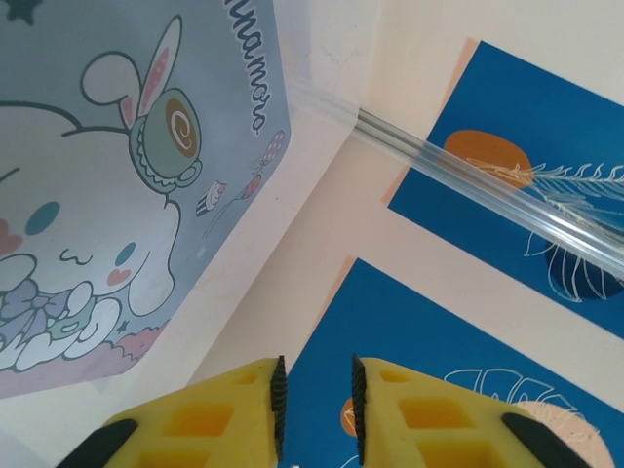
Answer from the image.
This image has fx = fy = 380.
Operator: Tell me which of the surface at (253, 116) and the surface at (606, 118) is more distant from the lens.
Robot: In terms of distance to the camera, between the surface at (253, 116) and the surface at (606, 118) the larger belongs to the surface at (606, 118).
Operator: Of the surface at (175, 178) and the surface at (74, 253), which is a longer way from the camera?
Robot: Of the surface at (175, 178) and the surface at (74, 253), the one sitting further away is the surface at (175, 178).
Operator: Looking at this photo, what's the depth of the surface at (232, 358)?
Robot: The camera sees the surface at (232, 358) at a depth of 643 mm.
Operator: How far are the surface at (133, 29) and the surface at (253, 116) from each other?
Robot: The real-world distance between the surface at (133, 29) and the surface at (253, 116) is approximately 66 mm.
Operator: Estimate depth: the surface at (44, 416).
Robot: From the lens, the surface at (44, 416) is about 264 mm away.
Operator: need distance the surface at (74, 253) to the surface at (232, 358)
Robot: The real-world distance between the surface at (74, 253) and the surface at (232, 358) is approximately 594 mm.
